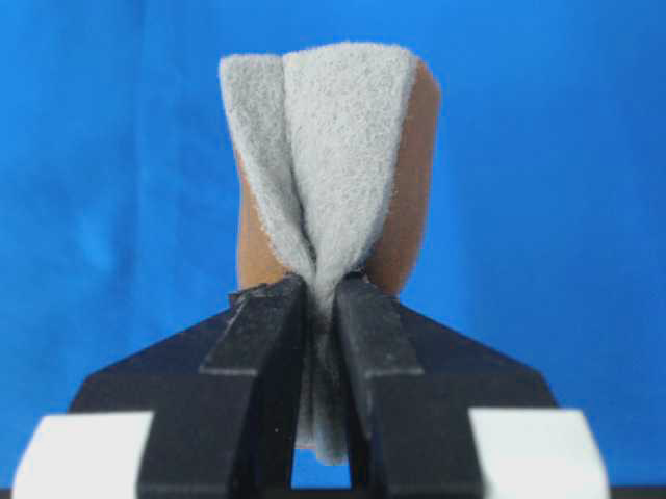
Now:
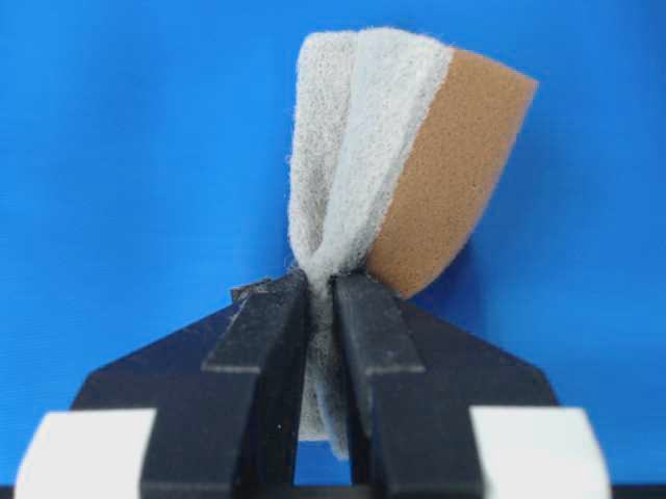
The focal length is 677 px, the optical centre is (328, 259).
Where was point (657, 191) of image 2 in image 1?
[600, 287]
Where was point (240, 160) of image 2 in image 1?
hidden
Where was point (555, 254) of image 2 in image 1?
[533, 320]
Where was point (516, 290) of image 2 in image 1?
[508, 341]
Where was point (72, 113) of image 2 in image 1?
[230, 206]
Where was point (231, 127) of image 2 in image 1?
hidden
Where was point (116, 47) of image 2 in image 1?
hidden
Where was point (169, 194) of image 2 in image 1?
hidden
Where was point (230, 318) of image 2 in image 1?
on the gripper
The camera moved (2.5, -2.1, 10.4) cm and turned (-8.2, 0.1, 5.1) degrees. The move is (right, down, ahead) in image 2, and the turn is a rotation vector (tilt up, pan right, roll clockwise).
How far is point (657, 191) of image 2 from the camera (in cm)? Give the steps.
Same point in image 1: (600, 287)
Lens distortion: small
With the camera's turn undone = (600, 287) rotated by (8.2, -0.1, -5.1) degrees = (598, 166)
Parallax in x = 598 - 657 = -59 px
Pixels from centre = 598 - 328 = 270 px
Depth = (focal length · move right - pixels from centre · move ahead) / parallax = (677 · 2.5 - 270 · 10.4) / (-59) = (1692.5 - 2808) / (-59) = -1115.5 / (-59) = 18.9 cm
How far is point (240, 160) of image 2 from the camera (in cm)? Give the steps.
Same point in image 1: hidden, so can't triangulate
Depth ≈ 19.0 cm
